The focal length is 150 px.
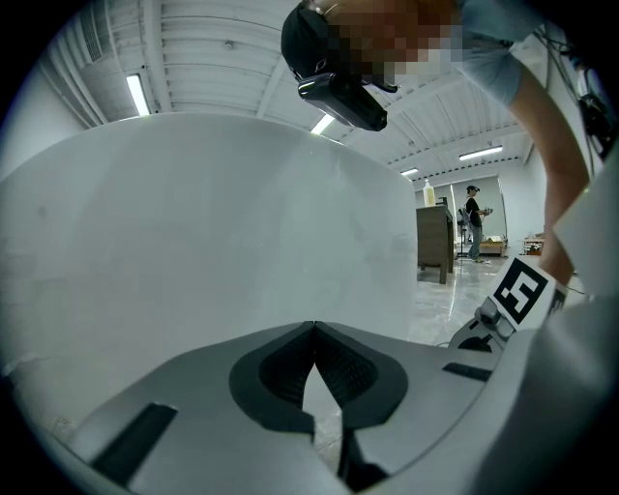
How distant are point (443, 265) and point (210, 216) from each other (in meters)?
1.654

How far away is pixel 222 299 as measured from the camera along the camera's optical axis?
194mm

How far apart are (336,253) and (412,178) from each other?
603.4 cm

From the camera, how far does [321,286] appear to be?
25.5cm

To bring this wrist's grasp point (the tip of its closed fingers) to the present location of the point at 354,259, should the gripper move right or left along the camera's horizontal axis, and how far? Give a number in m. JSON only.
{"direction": "right", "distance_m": 0.075}

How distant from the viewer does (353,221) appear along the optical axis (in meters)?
0.262

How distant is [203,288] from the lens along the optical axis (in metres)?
0.180

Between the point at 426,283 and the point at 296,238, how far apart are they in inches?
59.55

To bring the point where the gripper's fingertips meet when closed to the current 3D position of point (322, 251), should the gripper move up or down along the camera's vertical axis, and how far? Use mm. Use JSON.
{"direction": "up", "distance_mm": 47}

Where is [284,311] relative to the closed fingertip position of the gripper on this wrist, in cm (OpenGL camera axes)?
(-5.3, -5.6, -12.7)

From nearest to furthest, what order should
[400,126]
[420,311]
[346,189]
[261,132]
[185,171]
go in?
[185,171] < [261,132] < [346,189] < [420,311] < [400,126]

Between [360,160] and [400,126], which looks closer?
[360,160]

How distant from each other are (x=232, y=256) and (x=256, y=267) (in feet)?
0.125

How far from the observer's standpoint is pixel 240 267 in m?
0.198

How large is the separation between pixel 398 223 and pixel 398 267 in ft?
0.353

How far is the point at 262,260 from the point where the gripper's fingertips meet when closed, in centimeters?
13.3

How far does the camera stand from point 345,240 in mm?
260

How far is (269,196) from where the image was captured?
0.202 m

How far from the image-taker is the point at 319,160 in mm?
224

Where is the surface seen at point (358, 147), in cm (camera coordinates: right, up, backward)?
(116.4, 249.4, -309.4)

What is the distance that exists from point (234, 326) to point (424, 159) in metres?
5.107

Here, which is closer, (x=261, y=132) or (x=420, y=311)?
(x=261, y=132)

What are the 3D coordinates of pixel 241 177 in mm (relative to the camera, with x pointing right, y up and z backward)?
(-99, 101, -184)

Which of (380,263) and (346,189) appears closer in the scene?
(346,189)

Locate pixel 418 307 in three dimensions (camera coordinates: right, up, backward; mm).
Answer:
(643, -361, -724)

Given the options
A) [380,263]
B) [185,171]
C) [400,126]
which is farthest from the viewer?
[400,126]

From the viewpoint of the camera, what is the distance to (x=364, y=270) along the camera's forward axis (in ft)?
0.937
